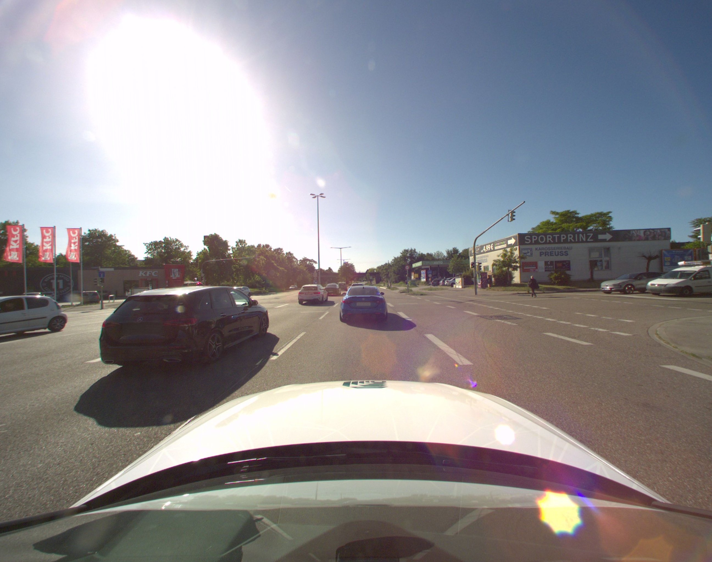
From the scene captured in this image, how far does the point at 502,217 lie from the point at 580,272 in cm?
1954

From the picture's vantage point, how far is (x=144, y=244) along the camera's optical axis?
234 ft

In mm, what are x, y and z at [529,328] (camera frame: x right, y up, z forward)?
(5258, -1506, 8328)

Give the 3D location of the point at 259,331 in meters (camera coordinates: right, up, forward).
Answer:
(-2.87, -1.47, 7.56)

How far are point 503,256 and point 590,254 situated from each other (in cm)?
1129

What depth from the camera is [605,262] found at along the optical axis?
106ft

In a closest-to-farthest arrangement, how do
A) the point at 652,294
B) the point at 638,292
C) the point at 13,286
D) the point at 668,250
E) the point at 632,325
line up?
1. the point at 632,325
2. the point at 652,294
3. the point at 638,292
4. the point at 668,250
5. the point at 13,286

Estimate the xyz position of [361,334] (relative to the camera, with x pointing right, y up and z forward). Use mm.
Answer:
(26, -1596, 7805)

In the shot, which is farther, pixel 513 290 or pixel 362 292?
pixel 513 290

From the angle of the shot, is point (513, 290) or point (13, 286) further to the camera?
point (13, 286)

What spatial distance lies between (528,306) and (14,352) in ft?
63.2

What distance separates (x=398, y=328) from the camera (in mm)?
8780

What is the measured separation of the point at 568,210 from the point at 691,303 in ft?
164

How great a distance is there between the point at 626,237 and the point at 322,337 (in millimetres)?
41992

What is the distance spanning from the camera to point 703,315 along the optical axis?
386 inches

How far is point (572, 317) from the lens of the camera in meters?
10.2

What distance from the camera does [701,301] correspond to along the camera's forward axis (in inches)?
531

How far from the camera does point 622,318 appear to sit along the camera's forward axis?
972cm

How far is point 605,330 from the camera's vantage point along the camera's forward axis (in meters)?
7.69

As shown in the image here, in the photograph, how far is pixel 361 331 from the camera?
8.29m

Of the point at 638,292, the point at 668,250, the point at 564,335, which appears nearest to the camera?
the point at 564,335

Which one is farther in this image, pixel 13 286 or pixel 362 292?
pixel 13 286

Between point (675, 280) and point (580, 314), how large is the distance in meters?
11.3
